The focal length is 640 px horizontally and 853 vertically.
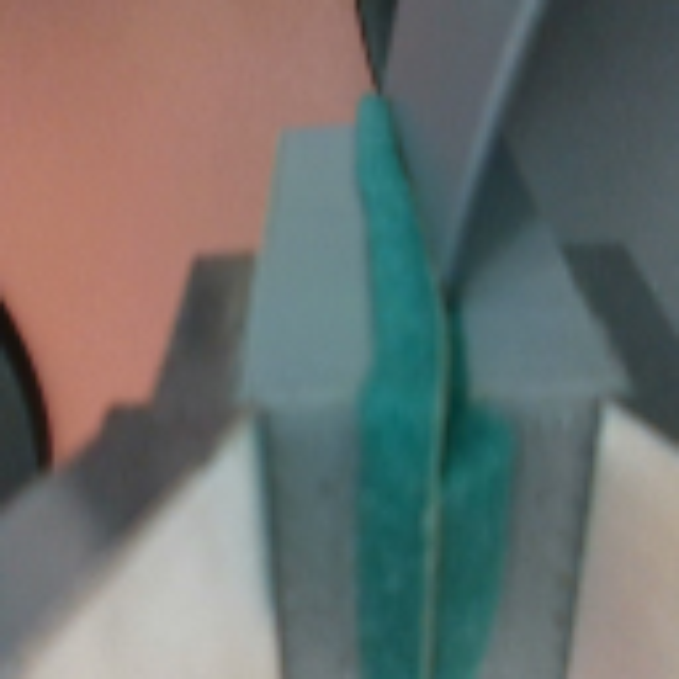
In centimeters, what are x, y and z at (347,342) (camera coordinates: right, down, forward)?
(0.1, 0.0, 5.8)

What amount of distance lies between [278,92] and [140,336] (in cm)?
5.7

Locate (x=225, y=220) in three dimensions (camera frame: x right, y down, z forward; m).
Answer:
(-0.027, -0.023, 0.158)

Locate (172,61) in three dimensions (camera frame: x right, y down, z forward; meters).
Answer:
(-0.037, -0.048, 0.146)

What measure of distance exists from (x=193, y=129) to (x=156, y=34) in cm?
1.7

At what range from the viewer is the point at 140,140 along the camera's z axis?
0.150 metres

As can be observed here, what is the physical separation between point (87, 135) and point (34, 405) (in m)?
0.057

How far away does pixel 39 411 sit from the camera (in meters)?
0.170

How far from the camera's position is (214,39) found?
14.5 cm

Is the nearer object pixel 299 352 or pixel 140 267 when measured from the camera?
pixel 299 352

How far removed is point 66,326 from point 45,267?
0.012m

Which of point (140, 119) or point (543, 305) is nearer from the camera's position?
point (543, 305)

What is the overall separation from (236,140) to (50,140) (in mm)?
42

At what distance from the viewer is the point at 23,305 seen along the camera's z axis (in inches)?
6.32

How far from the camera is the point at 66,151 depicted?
0.149m

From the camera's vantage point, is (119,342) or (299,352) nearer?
(299,352)

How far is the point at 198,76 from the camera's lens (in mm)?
147

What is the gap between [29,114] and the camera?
5.75 inches

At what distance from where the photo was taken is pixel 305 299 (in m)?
0.063

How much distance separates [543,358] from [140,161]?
119 millimetres

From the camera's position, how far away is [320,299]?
63mm
